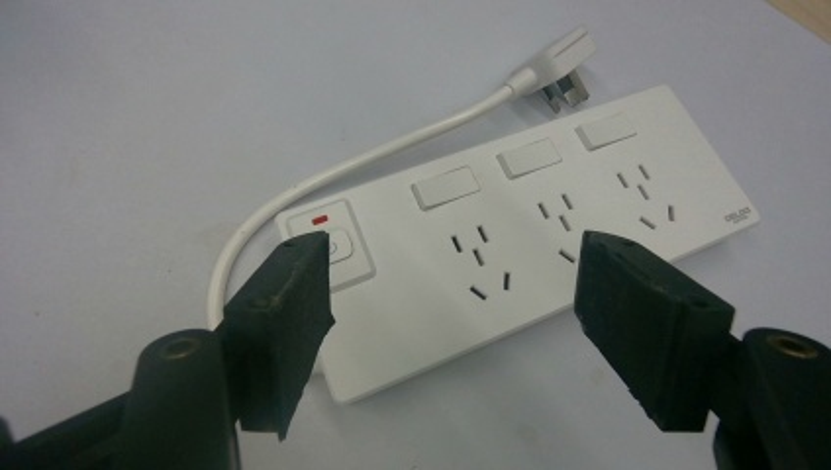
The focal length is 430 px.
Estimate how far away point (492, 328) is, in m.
0.177
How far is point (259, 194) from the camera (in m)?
0.216
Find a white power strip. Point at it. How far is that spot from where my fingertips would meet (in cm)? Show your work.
Where the fingertips would meet: pixel (448, 259), depth ≈ 11.2 cm
White power strip: pixel (457, 232), depth ≈ 18.9 cm
Ahead = object depth − fingertip depth = 18.9 − 11.2 = 7.7 cm
Right of the fingertips ≈ 1.0 cm
Down from the fingertips ≈ -0.8 cm
Distance = √(ahead² + right² + down²) = √(7.7² + 1.0² + (-0.8)²) = 7.8 cm
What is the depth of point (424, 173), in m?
0.198
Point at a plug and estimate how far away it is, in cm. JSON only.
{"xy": [545, 75], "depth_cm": 21.8}
